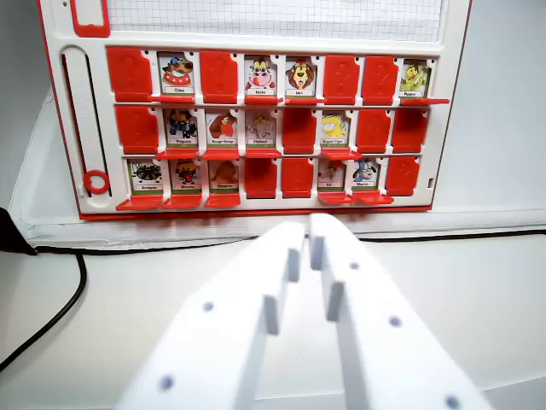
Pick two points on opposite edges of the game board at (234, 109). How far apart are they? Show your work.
True span: about 31.4 cm
Edges: (58, 109), (450, 109)
Span in the image = 450 - 58 = 392 px
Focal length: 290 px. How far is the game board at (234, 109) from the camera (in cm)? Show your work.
Depth = focal length * true span / span in the image = 290 * 31.4 / 392 = 23.2 cm
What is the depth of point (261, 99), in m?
0.23
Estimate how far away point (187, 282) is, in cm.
25.5
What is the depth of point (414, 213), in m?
0.29
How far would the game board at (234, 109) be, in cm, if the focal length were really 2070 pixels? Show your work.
Depth = focal length * true span / span in the image = 2070 * 31.4 / 392 = 165.8 cm
